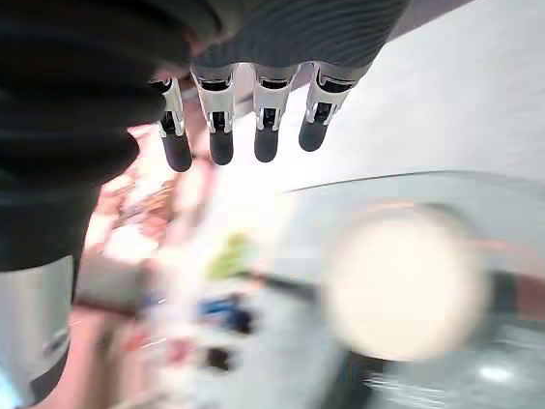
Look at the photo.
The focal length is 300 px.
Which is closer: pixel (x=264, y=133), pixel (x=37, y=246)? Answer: pixel (x=37, y=246)
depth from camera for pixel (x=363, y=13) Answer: 77 millimeters
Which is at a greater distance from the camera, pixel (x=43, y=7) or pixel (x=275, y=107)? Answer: pixel (x=275, y=107)
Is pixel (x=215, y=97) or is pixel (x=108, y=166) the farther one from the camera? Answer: pixel (x=215, y=97)
